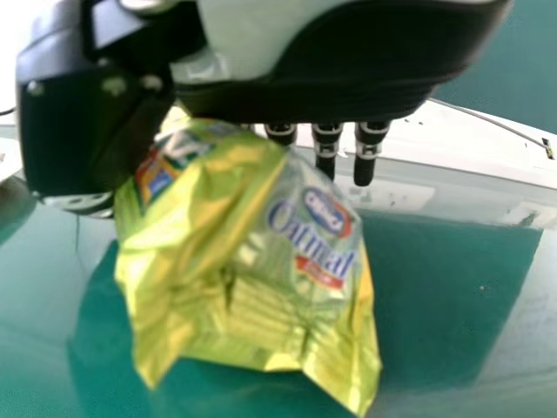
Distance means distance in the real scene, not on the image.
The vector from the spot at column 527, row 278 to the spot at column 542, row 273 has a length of 21mm.
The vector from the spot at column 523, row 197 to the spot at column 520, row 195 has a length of 4mm.
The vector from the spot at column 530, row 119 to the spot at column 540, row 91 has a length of 60mm.
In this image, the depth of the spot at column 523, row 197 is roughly 389mm.
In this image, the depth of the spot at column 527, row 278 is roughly 194mm.
